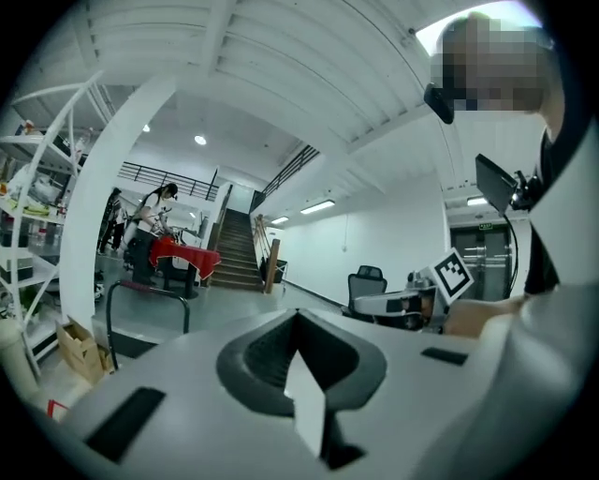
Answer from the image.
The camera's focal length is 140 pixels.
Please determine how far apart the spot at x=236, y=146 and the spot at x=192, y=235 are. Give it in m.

It comes to 4.725 m.

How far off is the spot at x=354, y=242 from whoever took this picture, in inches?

The depth is 111.9 in.

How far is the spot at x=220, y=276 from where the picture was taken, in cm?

It's roughly 282.8 cm from the lens.

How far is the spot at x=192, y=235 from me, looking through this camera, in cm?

Estimated at 258.1 cm.

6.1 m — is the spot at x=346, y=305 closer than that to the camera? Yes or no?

yes

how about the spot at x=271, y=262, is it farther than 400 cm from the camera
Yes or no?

no

